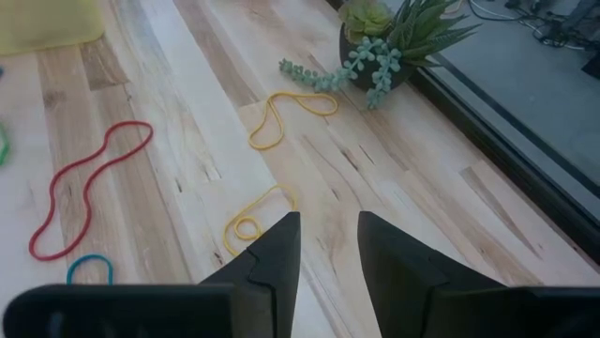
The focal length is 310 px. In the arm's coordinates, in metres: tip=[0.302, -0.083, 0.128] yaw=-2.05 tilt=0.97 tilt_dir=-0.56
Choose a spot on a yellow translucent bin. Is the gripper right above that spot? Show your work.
Yellow translucent bin: at (42, 23)
Spot straight below the gripper: (292, 306)
Gap right in the picture ≈ -0.285 m
Gap up in the picture ≈ 0.275 m
Picture right, in the arm's axes = (cos(yaw), sin(yaw)) = (cos(-2.05), sin(-2.05)) = (-0.461, -0.887)
Picture up, in the arm's axes = (-sin(yaw), cos(yaw)) = (0.887, -0.461)
Move = gap right * picture right + gap up * picture up = -0.285 * (-0.461, -0.887) + 0.275 * (0.887, -0.461) = (0.375, 0.126) m
New position = tip + move = (0.302, -0.083) + (0.375, 0.126) = (0.677, 0.043) m
Distance to move = sqrt(0.375^2 + 0.126^2) = 0.396 m
Lined up (within 0.02 m)? 0.396 >= 0.02, so no
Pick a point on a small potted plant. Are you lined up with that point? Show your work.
Small potted plant: at (388, 41)
Spot straight below the gripper: (292, 306)
Gap right in the picture ≈ 0.087 m
Gap up in the picture ≈ 0.242 m
Picture right, in the arm's axes = (cos(yaw), sin(yaw)) = (cos(-2.05), sin(-2.05)) = (-0.461, -0.887)
Picture up, in the arm's axes = (-sin(yaw), cos(yaw)) = (0.887, -0.461)
Move = gap right * picture right + gap up * picture up = 0.087 * (-0.461, -0.887) + 0.242 * (0.887, -0.461) = (0.175, -0.189) m
New position = tip + move = (0.302, -0.083) + (0.175, -0.189) = (0.477, -0.272) m
Distance to move = sqrt(0.175^2 + (-0.189)^2) = 0.258 m
Lined up (within 0.02 m)? 0.258 >= 0.02, so no
